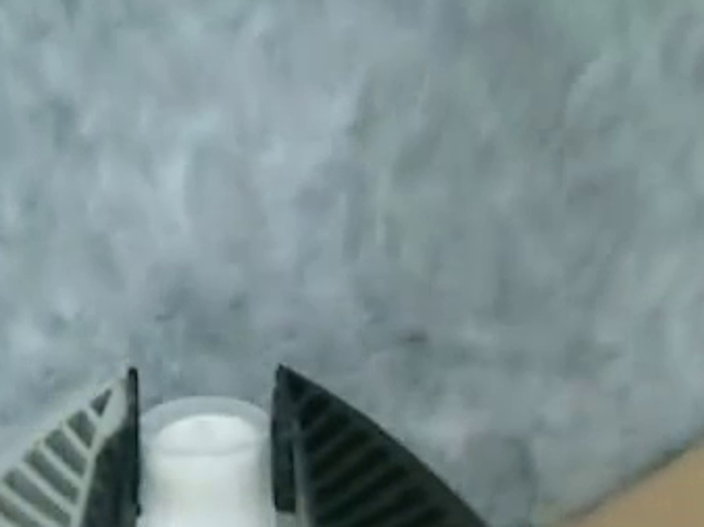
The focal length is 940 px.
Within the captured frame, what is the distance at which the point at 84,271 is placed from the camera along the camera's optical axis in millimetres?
128

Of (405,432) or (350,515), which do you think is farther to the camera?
(405,432)

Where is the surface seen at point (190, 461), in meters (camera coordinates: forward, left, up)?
(0.115, 0.020, -0.025)

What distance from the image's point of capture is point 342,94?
0.132 metres

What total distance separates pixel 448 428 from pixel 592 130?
0.161 ft

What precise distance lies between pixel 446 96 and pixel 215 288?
4.2cm

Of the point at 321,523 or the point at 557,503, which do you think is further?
the point at 557,503

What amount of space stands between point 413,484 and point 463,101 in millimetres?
57

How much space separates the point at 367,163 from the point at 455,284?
0.023 meters

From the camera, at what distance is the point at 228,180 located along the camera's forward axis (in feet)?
0.428

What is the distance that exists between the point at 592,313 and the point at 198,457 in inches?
2.61

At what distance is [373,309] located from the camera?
0.139m

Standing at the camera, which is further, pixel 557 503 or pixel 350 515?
pixel 557 503

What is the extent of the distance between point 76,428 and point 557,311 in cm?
7.4

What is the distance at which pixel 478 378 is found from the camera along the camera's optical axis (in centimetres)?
14.5

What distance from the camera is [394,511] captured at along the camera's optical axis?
0.103 m

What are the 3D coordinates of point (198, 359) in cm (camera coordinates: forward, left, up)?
(13.5, 2.2, -1.4)

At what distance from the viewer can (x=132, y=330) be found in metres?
0.132

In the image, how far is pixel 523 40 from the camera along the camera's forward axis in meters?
0.137

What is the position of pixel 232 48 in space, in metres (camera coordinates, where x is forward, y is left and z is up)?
(0.127, 0.016, 0.029)

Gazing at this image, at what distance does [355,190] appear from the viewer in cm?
13.5
